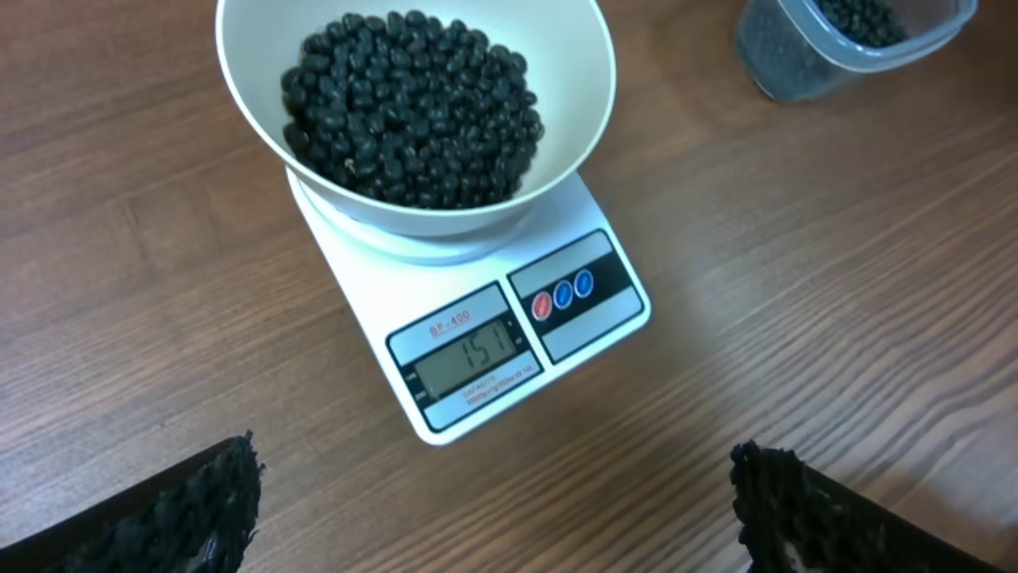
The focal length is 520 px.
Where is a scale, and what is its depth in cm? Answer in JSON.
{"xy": [493, 307], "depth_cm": 27.5}
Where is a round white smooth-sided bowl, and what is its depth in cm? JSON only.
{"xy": [552, 31], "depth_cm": 26.9}
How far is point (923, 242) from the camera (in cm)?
38.9
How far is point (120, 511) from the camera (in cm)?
6.5
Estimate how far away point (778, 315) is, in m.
0.341
